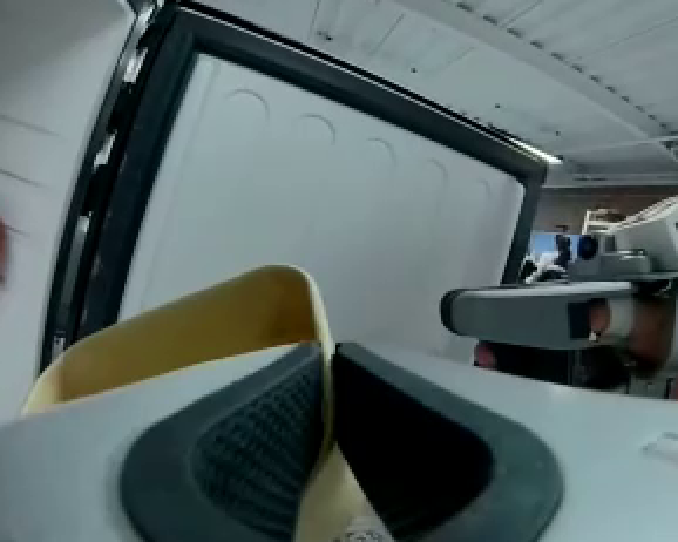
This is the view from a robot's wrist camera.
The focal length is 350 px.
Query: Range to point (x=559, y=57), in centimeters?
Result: 262.0
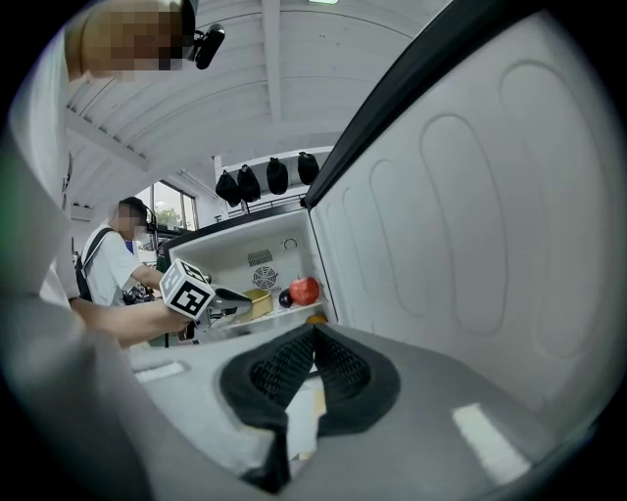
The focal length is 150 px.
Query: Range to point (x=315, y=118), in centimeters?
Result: 166.2
